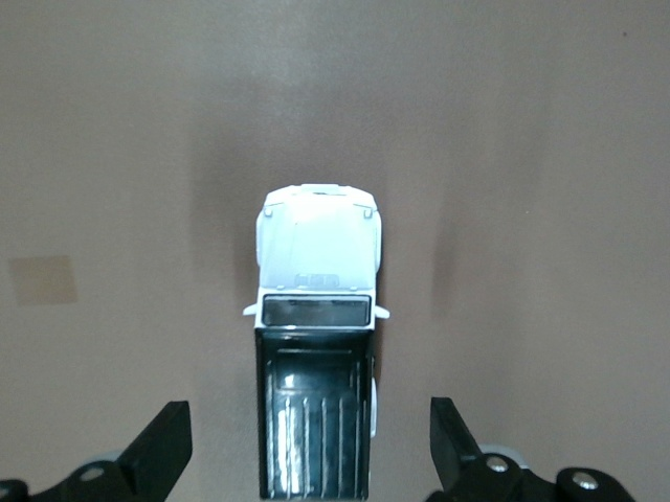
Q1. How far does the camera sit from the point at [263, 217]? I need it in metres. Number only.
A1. 0.163

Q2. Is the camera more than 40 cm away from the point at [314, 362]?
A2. No.

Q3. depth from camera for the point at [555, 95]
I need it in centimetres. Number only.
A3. 17.7

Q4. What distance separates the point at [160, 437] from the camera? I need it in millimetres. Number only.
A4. 125

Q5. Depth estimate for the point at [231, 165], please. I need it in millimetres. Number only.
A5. 182

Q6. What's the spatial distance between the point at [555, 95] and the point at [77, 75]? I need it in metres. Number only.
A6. 0.209

